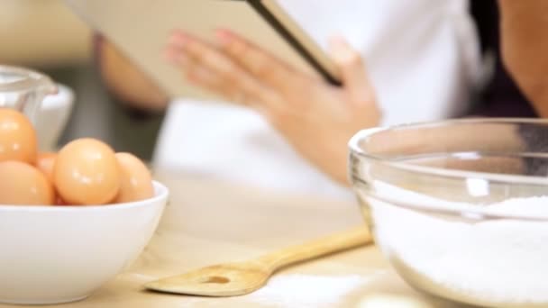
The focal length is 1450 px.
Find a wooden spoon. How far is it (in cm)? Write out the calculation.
Position in the image: (256, 268)
Edge pixels: (148, 288), (369, 236)
Size in the image = √((369 − 148)² + (288 − 236)²) = 227 px
Real size ≈ 17.4 cm
Depth = focal length × real size ÷ size in the image = 1450 × 17.4 ÷ 227 = 111.1 cm
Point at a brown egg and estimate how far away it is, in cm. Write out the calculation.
Position in the image: (86, 173)
Edge pixels: (63, 147), (112, 200)
Size in the image = √((112 − 63)² + (200 − 147)²) = 72 px
Real size ≈ 5.0 cm
Depth = focal length × real size ÷ size in the image = 1450 × 5.0 ÷ 72 = 100.7 cm
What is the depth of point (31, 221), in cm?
98.8
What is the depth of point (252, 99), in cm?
160.2
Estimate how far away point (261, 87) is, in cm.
157.5
